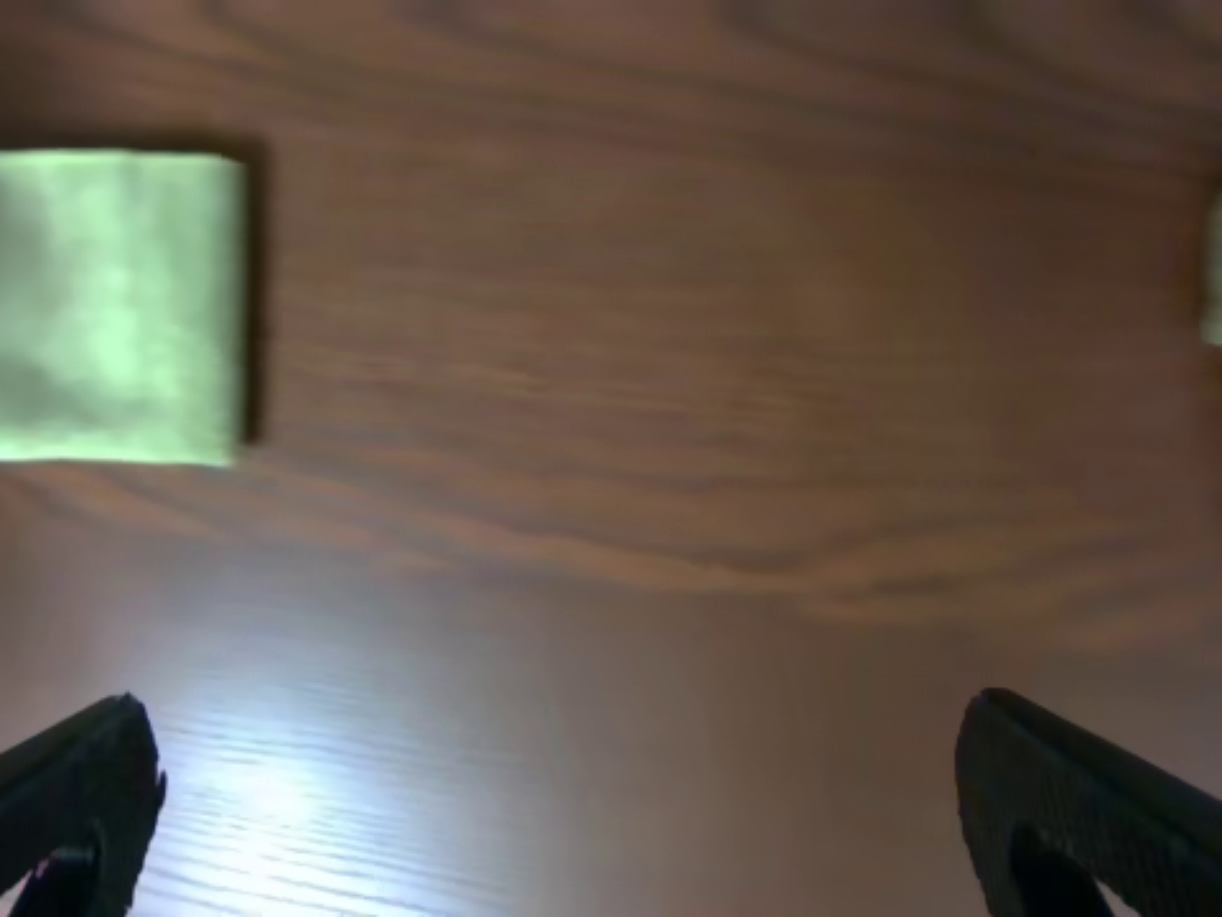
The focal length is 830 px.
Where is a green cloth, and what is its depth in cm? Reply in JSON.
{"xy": [52, 271], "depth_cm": 36.8}
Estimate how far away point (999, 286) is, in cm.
35.1
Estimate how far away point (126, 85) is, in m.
0.37
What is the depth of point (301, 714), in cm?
36.2
